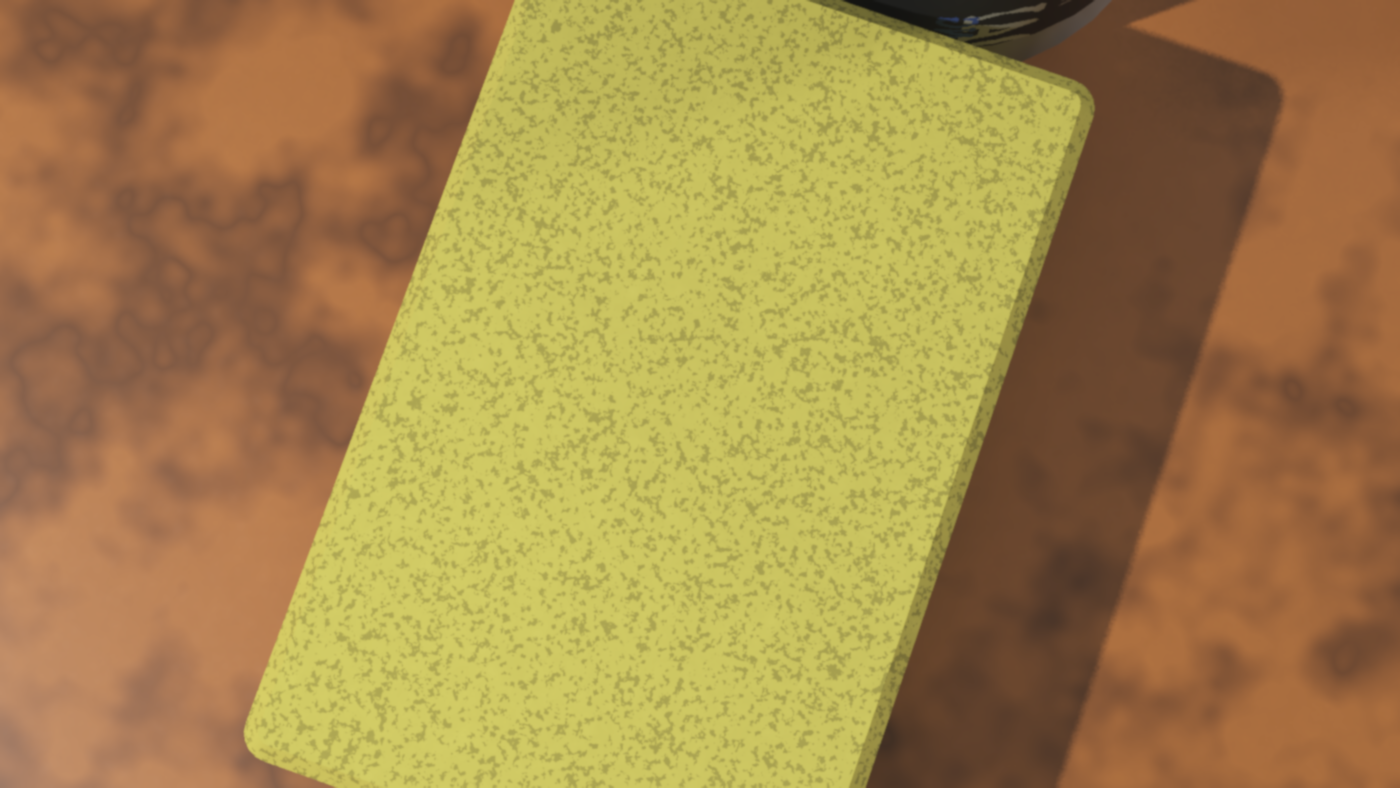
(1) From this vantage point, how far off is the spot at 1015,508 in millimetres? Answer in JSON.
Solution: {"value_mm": 356}
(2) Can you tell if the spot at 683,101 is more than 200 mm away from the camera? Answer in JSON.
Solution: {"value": true}
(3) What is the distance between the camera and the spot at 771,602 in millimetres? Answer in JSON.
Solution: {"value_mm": 315}
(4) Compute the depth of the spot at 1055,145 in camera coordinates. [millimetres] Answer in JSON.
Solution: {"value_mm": 322}
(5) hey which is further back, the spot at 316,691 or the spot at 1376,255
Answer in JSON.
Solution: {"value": "spot at 1376,255"}
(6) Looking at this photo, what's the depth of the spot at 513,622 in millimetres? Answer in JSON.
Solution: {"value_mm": 314}
